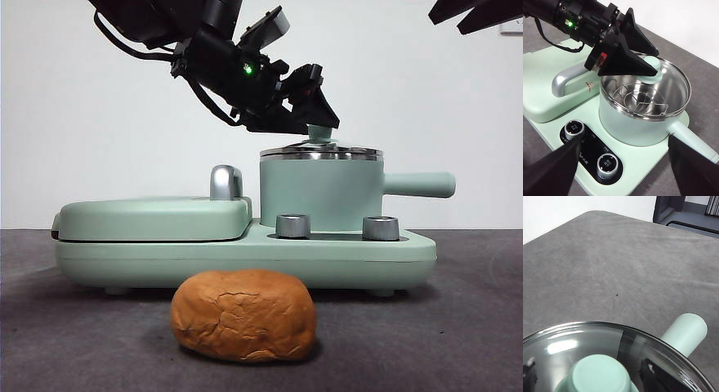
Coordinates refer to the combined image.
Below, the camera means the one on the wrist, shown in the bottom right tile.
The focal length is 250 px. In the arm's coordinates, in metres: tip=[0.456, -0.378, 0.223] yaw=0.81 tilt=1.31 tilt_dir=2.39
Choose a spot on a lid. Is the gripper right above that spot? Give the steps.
Lid: at (574, 357)
Spot straight below the gripper: (590, 368)
Offset right in the picture ≈ -0.015 m
Offset up in the picture ≈ 0.058 m
Picture right, in the arm's axes = (cos(yaw), sin(yaw)) = (cos(0.81), sin(0.81)) = (0.689, 0.724)
Picture up, in the arm's axes = (-sin(yaw), cos(yaw)) = (-0.724, 0.689)
Move = offset right * picture right + offset up * picture up = -0.015 * (0.689, 0.724) + 0.058 * (-0.724, 0.689) = (-0.052, 0.029) m
New position = tip + move = (0.456, -0.378) + (-0.052, 0.029) = (0.404, -0.349) m
Distance to move = sqrt((-0.052)^2 + 0.029^2) = 0.060 m
Lined up (within 0.02 m)? 0.060 >= 0.02, so no
